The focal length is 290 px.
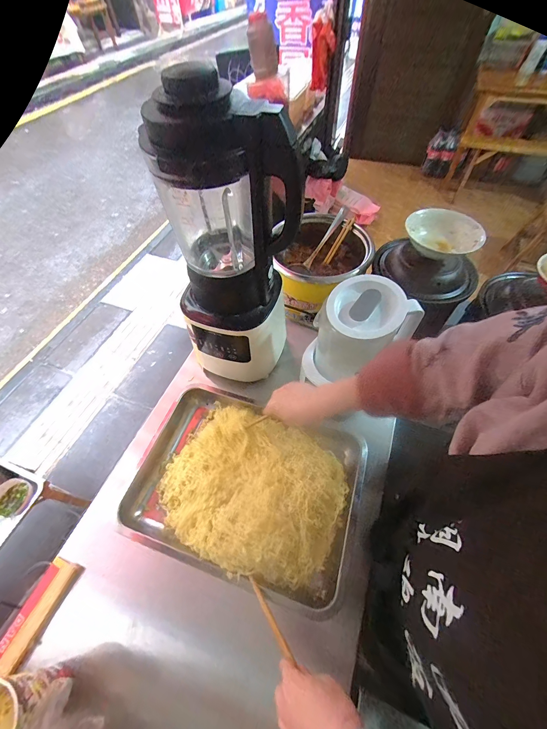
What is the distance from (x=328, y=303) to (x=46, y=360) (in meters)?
1.90

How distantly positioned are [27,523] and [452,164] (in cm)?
314.9

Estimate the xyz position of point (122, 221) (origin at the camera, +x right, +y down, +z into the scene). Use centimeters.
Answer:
(-123.9, -117.4, 239.0)

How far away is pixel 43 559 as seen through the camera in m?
1.19

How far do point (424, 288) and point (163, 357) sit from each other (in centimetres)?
154.6

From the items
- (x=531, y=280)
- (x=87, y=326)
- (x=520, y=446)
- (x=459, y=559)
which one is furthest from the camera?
(x=87, y=326)

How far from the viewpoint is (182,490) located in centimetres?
50.2

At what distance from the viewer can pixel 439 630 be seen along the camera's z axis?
0.24 meters

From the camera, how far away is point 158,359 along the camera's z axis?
1.82m

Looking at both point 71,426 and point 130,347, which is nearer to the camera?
point 71,426

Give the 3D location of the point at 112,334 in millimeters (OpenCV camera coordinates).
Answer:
(-1021, -188, 1841)

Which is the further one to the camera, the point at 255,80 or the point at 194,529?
the point at 255,80

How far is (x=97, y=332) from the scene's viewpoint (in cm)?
180.0

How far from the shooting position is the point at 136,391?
5.546ft

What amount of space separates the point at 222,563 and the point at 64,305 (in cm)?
239.6

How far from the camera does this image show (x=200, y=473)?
19.95 inches

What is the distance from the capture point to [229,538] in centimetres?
44.0

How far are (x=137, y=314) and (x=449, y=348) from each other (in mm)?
1933

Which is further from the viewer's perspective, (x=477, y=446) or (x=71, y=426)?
(x=71, y=426)

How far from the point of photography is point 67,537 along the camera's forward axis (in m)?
1.27

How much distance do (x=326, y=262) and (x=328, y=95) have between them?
4.963ft

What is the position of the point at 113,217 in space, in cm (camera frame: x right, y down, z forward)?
(-131.0, -120.5, 238.4)

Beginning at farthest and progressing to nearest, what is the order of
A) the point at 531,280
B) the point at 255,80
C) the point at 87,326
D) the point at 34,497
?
1. the point at 87,326
2. the point at 255,80
3. the point at 34,497
4. the point at 531,280
